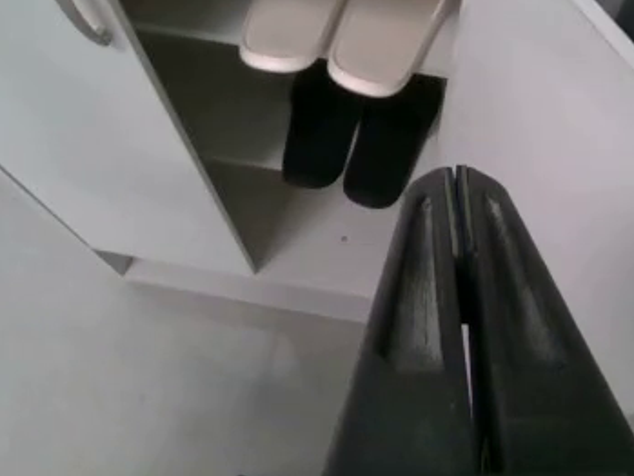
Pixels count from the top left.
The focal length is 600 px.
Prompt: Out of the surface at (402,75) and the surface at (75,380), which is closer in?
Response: surface at (402,75)

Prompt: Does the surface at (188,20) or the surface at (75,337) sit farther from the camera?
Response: surface at (75,337)

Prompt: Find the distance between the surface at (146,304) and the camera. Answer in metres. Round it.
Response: 1.12

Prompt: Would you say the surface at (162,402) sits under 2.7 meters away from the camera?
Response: yes

